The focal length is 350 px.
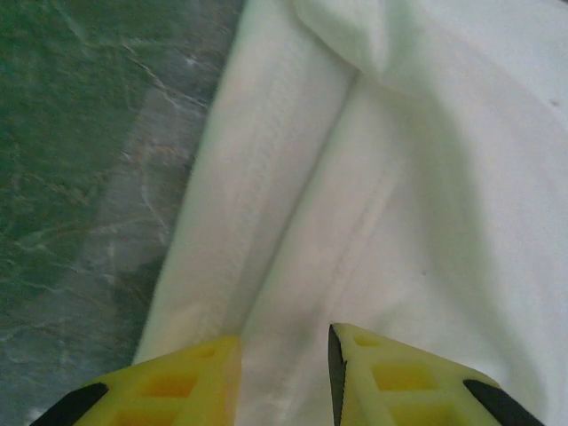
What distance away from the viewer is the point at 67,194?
8.8cm

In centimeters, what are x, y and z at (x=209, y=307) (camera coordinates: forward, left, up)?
(9.7, 2.0, -2.6)

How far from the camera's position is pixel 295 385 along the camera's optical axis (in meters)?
0.103

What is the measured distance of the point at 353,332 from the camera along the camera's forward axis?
83 millimetres

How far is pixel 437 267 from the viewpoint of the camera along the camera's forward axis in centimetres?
11.1

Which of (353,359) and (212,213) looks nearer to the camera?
(353,359)

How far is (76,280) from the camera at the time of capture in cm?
9.0

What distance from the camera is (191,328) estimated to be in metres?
0.097

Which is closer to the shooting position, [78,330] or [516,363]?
[78,330]

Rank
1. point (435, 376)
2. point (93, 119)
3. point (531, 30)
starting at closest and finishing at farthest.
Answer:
point (435, 376), point (93, 119), point (531, 30)

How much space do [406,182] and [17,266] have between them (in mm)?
110

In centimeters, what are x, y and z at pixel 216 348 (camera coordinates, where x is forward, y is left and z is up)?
(7.9, 1.4, -3.1)

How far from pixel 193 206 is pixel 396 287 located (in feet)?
0.217

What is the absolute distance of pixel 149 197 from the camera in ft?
0.302

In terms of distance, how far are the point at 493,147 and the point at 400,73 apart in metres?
0.039

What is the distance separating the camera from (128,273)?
92 mm

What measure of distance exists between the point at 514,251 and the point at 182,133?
111 mm

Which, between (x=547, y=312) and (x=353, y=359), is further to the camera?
(x=547, y=312)

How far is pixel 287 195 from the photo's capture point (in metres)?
0.099

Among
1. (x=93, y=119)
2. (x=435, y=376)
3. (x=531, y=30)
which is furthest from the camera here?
(x=531, y=30)

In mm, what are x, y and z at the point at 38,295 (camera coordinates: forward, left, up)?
(89, 62, -21)

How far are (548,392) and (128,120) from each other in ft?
0.528

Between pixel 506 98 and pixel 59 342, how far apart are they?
5.86 inches
